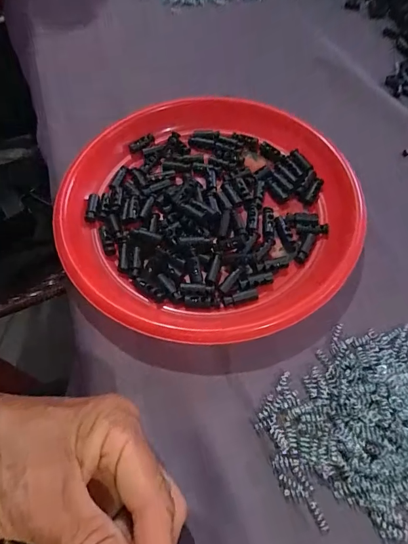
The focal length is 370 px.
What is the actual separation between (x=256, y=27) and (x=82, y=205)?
0.45 meters

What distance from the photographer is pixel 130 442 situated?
16.7 centimetres

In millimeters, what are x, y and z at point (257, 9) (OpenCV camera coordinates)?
(76, -374, 516)

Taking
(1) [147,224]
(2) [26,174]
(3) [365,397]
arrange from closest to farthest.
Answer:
(3) [365,397] < (1) [147,224] < (2) [26,174]

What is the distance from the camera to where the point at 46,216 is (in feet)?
1.65

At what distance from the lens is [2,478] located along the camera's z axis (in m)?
0.14

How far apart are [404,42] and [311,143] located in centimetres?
22.3

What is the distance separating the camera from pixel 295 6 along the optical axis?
530 millimetres

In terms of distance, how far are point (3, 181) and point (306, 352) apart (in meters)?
0.47

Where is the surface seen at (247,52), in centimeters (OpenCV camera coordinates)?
(7.2, -36.7, 60.7)

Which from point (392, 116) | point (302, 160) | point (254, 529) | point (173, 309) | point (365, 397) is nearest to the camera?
point (254, 529)

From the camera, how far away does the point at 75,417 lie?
0.542 ft

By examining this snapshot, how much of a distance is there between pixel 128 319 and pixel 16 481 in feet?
0.37

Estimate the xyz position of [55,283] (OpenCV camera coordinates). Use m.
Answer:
(-0.187, 0.013, 0.470)

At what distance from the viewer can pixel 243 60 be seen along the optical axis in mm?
624

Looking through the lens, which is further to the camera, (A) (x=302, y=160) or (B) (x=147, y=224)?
(A) (x=302, y=160)

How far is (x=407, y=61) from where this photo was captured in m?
0.40

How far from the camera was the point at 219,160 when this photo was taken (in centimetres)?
32.3

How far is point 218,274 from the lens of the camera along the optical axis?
0.895 ft

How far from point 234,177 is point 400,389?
19.6cm

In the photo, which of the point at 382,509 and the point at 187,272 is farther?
the point at 187,272

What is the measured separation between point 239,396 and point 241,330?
41mm

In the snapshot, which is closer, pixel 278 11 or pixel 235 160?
pixel 235 160
